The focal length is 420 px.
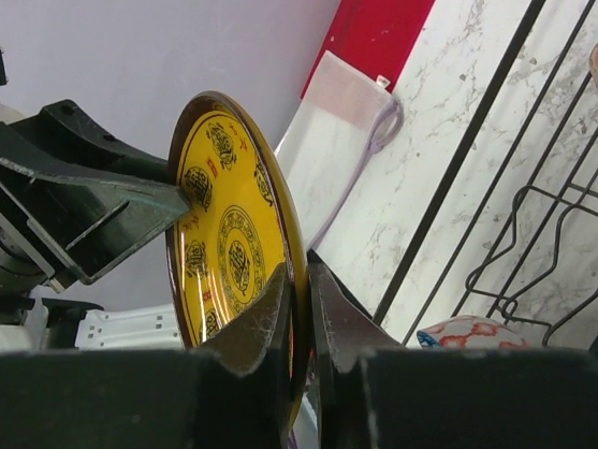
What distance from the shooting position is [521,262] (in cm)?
34.2

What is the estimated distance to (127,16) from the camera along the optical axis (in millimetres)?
604

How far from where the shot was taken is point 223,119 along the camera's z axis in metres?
0.173

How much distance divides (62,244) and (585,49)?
1.336ft

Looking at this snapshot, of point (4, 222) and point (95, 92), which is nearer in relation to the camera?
point (4, 222)

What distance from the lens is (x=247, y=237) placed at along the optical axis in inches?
7.09

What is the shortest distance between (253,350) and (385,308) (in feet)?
1.319

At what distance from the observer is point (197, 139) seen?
202 mm

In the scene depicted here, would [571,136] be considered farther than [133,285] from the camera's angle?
No

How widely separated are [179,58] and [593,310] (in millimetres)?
626

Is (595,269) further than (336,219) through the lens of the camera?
No

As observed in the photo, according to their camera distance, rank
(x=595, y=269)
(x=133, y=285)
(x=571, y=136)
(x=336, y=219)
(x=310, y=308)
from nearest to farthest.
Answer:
(x=310, y=308) < (x=595, y=269) < (x=571, y=136) < (x=336, y=219) < (x=133, y=285)

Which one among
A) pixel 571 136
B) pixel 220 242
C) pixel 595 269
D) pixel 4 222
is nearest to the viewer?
pixel 220 242

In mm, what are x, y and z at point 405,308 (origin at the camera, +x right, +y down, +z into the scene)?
(112, 89, 442)

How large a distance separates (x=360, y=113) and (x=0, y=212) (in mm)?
451

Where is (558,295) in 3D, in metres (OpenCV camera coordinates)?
(0.197, 0.054, 0.312)

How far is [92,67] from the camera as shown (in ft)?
2.022

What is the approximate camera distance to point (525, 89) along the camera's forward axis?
14.67 inches

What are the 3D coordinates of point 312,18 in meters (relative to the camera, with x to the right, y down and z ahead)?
(0.024, -0.349, 0.701)

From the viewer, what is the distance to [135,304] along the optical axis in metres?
0.812

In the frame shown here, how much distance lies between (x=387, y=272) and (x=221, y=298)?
0.969 ft

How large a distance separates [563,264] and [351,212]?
11.12 inches

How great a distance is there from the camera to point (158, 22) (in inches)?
24.45
